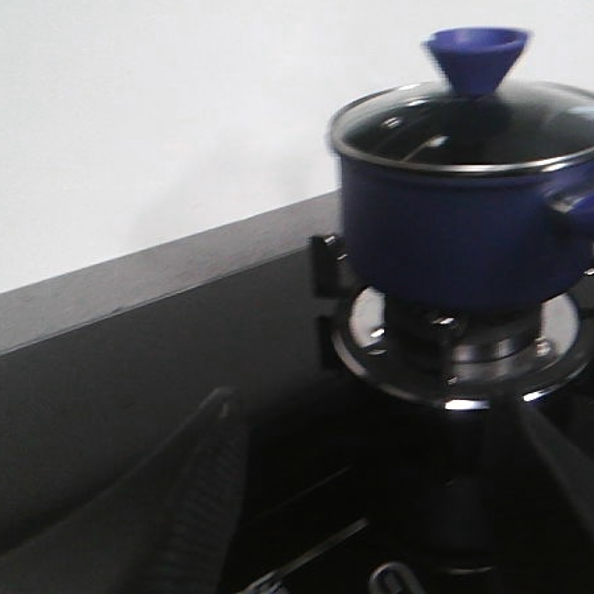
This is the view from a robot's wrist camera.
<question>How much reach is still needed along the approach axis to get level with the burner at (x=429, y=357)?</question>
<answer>24.3 centimeters</answer>
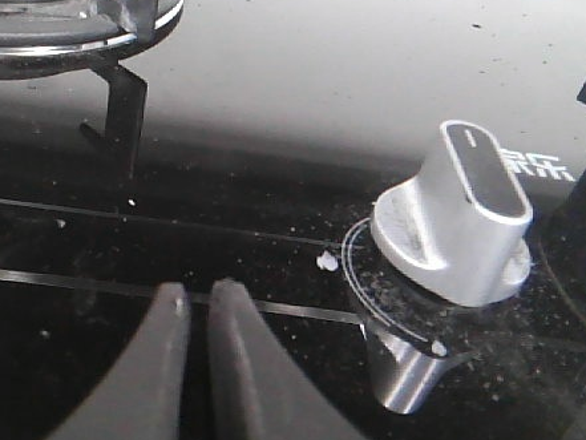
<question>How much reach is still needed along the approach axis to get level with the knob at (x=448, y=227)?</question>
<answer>4.9 centimeters</answer>
